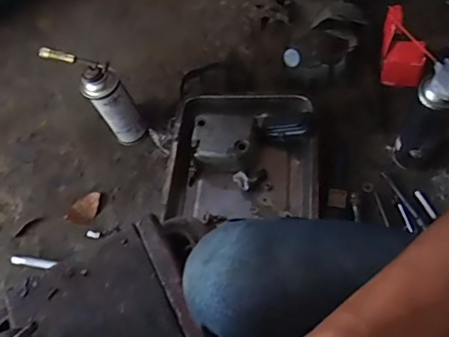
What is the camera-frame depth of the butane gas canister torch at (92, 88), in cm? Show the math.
Opposite edges: (44, 47), (134, 143)
Physical size across the line of sight ≈ 24.2 cm
Apparent size = √((134 - 44)² + (143 - 47)²) = 132 px
Focal length ≈ 490 px
Depth = focal length · physical size / apparent size = 490 · 24.2 / 132 = 89.8 cm
